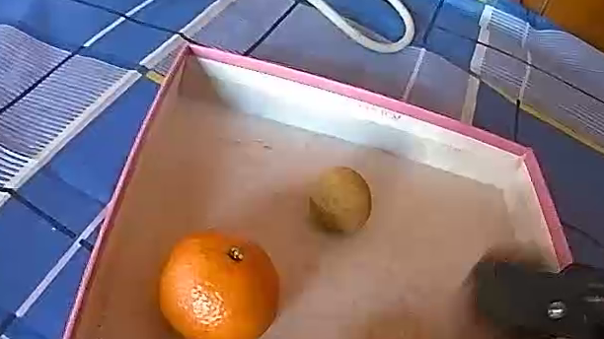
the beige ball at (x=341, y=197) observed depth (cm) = 24.6
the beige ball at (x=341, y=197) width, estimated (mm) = 26
